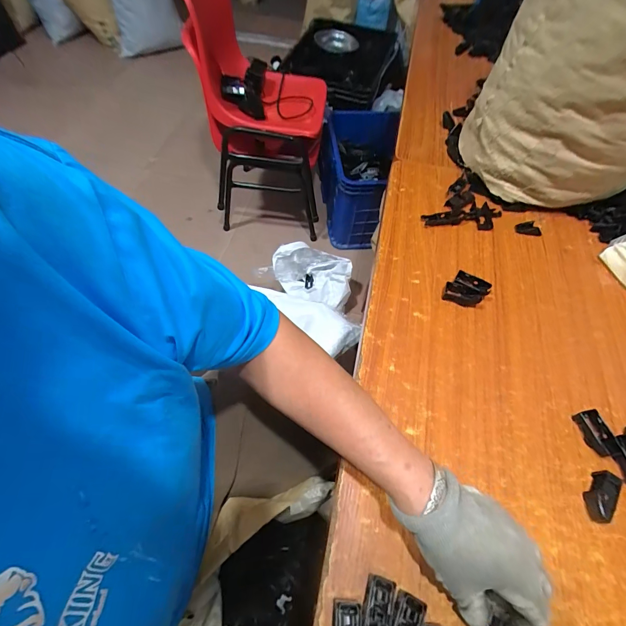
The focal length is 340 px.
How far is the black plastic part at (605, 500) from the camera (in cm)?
35.3
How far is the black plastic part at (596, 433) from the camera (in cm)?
38.9
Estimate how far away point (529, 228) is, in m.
0.557
